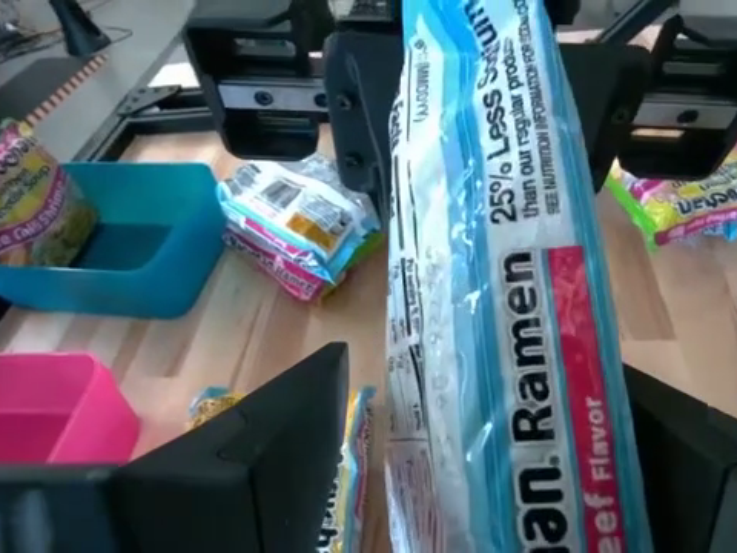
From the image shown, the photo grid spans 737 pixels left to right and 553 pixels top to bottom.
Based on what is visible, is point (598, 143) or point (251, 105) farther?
point (251, 105)

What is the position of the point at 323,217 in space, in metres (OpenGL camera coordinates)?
(-0.032, 0.043, -0.372)

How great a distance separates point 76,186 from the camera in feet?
1.579

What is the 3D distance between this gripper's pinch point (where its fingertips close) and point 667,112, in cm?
11.7

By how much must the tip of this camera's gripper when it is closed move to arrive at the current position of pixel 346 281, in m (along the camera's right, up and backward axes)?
(-0.038, 0.016, -0.306)

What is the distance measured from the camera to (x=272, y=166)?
1.367ft

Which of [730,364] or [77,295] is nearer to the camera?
[730,364]

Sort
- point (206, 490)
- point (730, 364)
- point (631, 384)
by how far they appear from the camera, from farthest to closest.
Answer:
point (730, 364) > point (631, 384) > point (206, 490)

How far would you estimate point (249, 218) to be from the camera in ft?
1.281

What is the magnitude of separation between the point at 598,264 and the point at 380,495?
10.34 inches

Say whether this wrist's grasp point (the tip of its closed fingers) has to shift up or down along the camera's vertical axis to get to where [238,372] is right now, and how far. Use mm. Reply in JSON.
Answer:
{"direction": "down", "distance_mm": 50}

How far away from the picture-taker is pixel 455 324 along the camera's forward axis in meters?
0.071

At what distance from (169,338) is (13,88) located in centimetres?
337.5

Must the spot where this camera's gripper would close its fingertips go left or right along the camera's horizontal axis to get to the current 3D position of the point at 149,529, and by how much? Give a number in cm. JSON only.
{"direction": "left", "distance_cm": 3.7}

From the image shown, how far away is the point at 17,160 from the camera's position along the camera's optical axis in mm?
427

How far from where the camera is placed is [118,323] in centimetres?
42.8

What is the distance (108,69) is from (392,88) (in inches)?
133.85

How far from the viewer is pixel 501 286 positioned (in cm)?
6.9

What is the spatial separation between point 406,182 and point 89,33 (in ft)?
12.823

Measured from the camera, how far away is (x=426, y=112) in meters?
0.084

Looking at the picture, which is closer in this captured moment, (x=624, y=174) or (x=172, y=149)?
(x=624, y=174)

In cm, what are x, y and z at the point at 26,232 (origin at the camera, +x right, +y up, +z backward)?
(-27.6, 3.5, -42.9)

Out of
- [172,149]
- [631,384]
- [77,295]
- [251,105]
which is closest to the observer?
[631,384]

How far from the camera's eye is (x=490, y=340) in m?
0.068

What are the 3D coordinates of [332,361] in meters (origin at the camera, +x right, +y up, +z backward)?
(-0.006, -0.016, -0.093)

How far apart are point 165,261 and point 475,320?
35.5cm

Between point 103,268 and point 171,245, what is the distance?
4.97 inches
